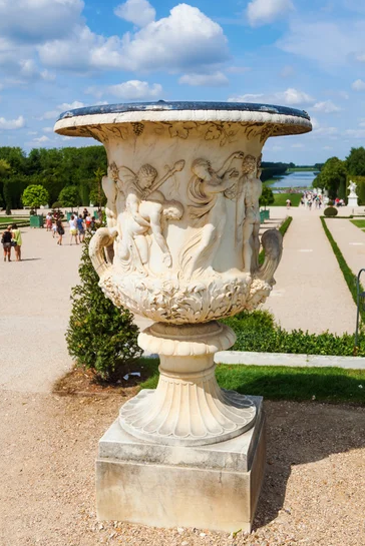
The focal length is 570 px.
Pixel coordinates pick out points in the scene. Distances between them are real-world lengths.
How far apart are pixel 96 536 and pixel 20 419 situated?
226cm

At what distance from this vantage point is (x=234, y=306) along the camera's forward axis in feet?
12.8

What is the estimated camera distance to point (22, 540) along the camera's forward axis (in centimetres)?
365

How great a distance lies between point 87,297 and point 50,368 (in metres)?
1.36

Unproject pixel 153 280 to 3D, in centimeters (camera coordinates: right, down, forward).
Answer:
(-19, 5, 374)

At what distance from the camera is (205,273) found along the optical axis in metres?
3.72

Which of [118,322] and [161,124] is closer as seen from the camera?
[161,124]

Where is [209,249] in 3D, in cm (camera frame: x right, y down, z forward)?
(17, -15, 370)

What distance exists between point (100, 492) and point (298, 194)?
7883 centimetres

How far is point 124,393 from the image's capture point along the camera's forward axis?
626cm

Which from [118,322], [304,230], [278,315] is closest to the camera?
[118,322]

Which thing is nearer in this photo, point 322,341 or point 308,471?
point 308,471

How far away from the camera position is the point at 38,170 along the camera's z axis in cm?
6560

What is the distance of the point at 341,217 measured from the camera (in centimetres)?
3606

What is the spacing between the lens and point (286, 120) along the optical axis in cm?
361

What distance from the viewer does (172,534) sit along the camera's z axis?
146 inches

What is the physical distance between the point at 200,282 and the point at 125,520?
171 cm

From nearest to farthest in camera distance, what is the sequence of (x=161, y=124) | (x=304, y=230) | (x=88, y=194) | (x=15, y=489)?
(x=161, y=124), (x=15, y=489), (x=304, y=230), (x=88, y=194)

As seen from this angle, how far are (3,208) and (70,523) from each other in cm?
4728

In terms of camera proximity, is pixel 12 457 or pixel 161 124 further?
pixel 12 457

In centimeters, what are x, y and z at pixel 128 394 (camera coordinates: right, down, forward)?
(-59, 134, 623)

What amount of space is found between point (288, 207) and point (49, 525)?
42724 mm

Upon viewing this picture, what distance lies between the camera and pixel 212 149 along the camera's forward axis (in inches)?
143
